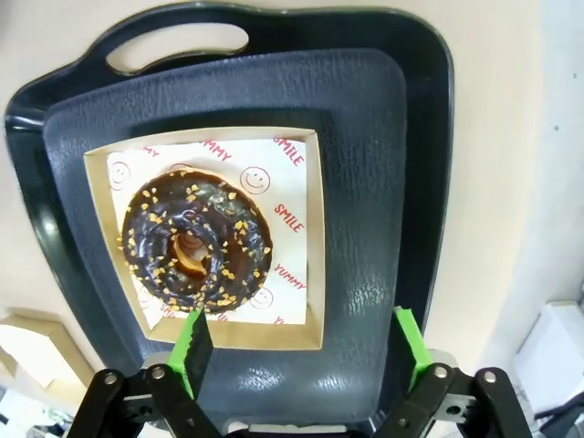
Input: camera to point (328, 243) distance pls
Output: approximately 21.3cm
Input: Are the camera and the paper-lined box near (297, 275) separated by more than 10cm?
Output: yes
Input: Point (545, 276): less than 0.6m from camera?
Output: no
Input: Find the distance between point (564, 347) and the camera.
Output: approximately 110.1cm
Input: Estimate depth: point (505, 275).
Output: approximately 22.3cm
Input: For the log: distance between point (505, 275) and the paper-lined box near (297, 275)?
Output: approximately 16.5cm
